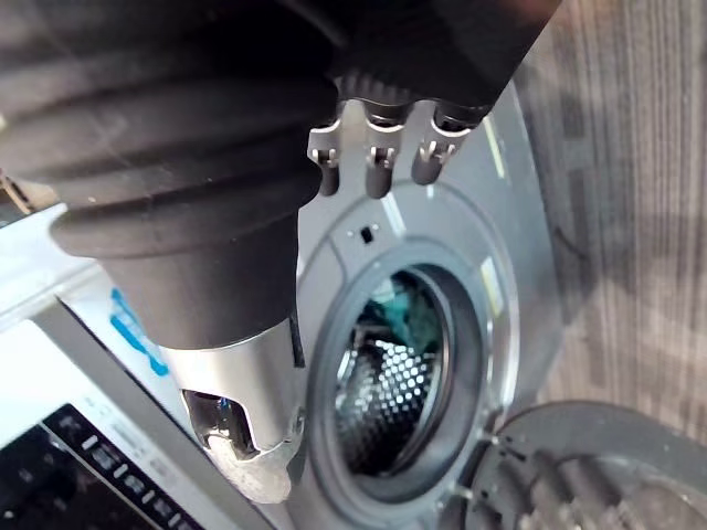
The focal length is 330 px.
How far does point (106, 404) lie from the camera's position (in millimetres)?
189

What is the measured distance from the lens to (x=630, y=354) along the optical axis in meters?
0.68

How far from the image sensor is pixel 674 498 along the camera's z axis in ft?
1.28

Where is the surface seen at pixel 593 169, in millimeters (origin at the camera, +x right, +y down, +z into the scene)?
(406, -175, 544)

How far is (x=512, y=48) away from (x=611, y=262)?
0.69 metres

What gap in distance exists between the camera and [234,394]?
7.3 cm

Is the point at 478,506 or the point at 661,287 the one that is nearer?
the point at 478,506

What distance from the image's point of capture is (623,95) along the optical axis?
47.0 cm

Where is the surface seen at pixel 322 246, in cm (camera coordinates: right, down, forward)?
(-2.1, -2.7, 30.1)

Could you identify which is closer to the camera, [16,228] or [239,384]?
[239,384]

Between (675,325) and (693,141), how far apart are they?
0.33 metres

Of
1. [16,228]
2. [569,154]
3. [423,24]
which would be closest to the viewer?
[423,24]

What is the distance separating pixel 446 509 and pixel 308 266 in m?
0.39

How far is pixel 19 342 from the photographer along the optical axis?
166mm

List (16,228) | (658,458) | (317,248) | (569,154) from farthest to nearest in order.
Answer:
1. (569,154)
2. (658,458)
3. (317,248)
4. (16,228)

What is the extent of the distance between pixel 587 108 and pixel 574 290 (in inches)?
13.74

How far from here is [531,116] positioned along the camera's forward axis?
0.56 metres

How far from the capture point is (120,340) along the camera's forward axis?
196 mm

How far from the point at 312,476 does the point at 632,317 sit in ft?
2.22

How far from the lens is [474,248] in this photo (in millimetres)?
458

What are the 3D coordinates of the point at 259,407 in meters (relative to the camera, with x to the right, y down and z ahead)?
(-0.020, 0.031, 0.077)

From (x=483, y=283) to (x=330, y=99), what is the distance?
465 millimetres

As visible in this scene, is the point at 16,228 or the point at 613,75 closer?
the point at 16,228
